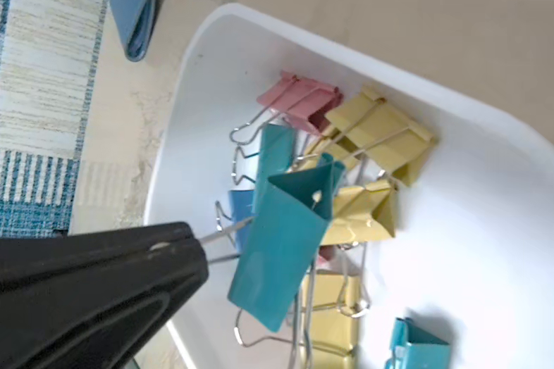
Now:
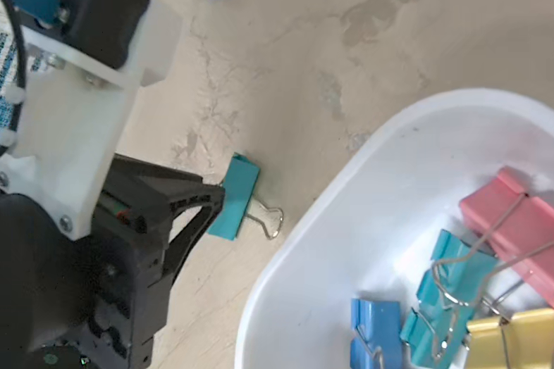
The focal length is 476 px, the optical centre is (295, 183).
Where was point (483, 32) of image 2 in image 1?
out of view
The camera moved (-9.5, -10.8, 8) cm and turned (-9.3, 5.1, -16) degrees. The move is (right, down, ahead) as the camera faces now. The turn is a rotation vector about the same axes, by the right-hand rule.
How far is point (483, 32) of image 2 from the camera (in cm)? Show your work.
Match in image 1: out of view, so can't triangulate
Estimated depth: about 22.9 cm
